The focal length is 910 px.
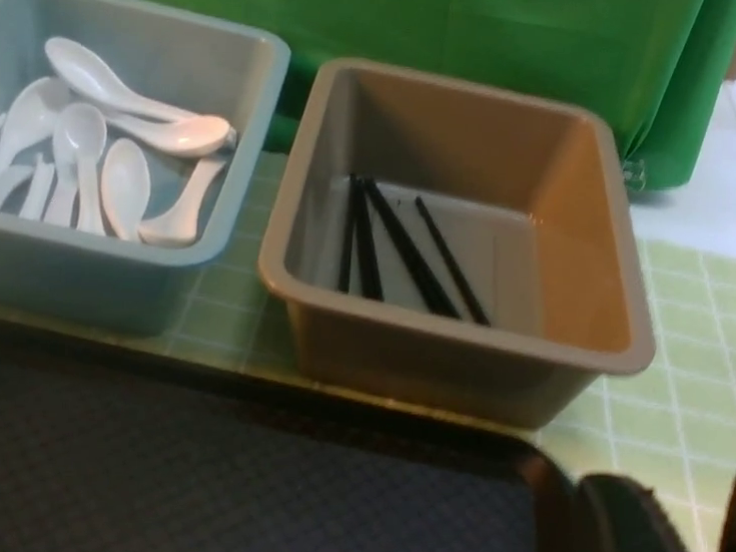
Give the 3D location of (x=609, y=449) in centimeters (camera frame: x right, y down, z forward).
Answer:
(15.6, 11.3, 59.0)

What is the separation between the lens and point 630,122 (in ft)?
2.474

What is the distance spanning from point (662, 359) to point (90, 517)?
1.382 feet

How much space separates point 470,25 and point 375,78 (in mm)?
85

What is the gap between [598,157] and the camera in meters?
0.691

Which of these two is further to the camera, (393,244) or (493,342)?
(393,244)

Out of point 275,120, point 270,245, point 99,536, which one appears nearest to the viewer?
point 99,536

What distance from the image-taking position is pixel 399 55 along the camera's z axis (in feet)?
2.456

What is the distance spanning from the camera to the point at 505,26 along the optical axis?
72.2cm

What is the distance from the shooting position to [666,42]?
2.337 ft

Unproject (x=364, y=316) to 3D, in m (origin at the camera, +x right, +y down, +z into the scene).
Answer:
(-0.002, 0.022, 0.496)

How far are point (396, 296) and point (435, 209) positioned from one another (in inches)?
5.10

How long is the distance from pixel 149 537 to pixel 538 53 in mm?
478

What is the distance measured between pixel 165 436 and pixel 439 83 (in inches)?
14.19

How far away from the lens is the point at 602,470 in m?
0.575

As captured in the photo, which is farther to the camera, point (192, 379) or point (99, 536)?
point (192, 379)

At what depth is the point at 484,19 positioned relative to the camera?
2.363 feet

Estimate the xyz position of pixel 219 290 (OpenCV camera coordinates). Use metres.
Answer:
(-0.106, 0.010, 0.646)

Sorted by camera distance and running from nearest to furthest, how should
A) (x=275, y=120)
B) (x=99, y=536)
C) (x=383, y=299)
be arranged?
(x=99, y=536) < (x=383, y=299) < (x=275, y=120)

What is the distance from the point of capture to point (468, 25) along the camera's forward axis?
0.725 m

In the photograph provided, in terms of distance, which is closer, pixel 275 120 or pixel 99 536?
pixel 99 536

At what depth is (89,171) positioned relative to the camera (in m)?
0.686

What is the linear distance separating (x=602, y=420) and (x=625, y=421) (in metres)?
0.016
